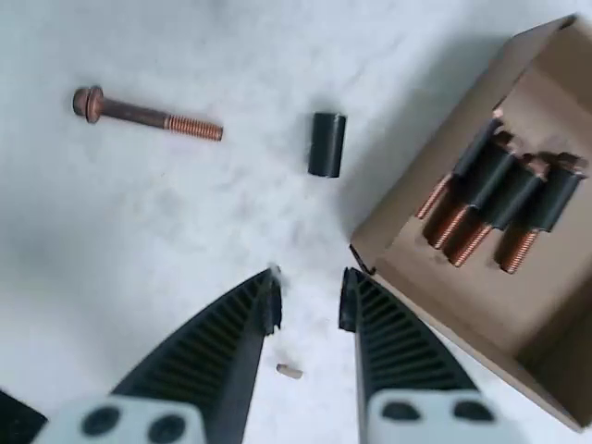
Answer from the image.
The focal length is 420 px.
Input: Where along the depth axis is the table seen at <140, 231>, counting from the camera?
Output: 9.1 inches
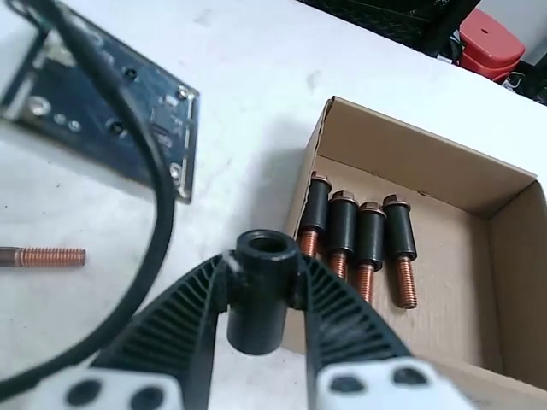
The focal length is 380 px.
Input: Where along the depth axis is the black sleeve seen at <261, 302>, counting from the camera?
Output: 4.9 inches
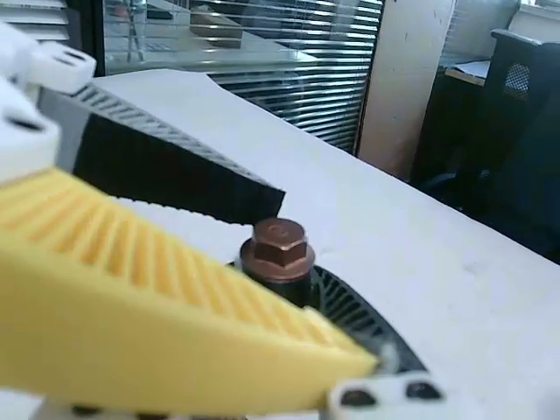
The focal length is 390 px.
Input: Where along the depth axis is the copper-headed bolt seen at <278, 248>, counting from the camera?
Output: 4.1 inches
